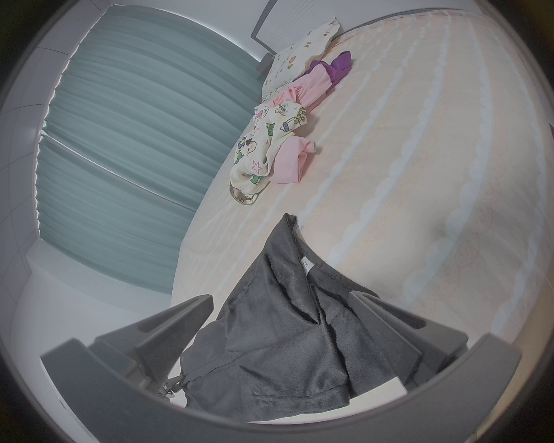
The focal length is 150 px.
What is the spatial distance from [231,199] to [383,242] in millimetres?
474

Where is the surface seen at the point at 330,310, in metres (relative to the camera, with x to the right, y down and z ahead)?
(0.048, 0.079, 0.117)

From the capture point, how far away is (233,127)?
132.5 centimetres

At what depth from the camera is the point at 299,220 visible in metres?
0.21

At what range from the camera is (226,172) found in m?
0.80

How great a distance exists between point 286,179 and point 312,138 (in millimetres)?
103

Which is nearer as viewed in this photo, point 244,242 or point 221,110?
point 244,242

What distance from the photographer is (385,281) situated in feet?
0.33

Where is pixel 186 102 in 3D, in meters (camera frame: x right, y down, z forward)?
(-0.839, -1.107, 1.025)

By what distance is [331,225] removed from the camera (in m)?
0.17

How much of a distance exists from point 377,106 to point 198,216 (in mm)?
1119

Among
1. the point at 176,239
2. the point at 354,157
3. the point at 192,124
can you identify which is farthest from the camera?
the point at 176,239

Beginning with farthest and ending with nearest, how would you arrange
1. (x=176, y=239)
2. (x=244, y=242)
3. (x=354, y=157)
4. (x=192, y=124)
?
(x=176, y=239) > (x=192, y=124) > (x=244, y=242) > (x=354, y=157)

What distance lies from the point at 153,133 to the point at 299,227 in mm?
1684

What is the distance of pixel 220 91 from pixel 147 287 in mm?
2787

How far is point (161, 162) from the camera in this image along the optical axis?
47.15 inches

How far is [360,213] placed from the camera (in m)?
0.14

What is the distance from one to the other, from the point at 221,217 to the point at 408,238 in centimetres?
52.6

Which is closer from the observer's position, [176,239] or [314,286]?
[314,286]

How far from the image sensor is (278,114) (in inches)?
10.92

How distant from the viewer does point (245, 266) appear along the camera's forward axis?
274mm

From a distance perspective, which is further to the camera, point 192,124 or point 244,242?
point 192,124

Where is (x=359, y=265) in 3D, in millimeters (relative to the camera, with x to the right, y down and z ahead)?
(77, 41, 125)
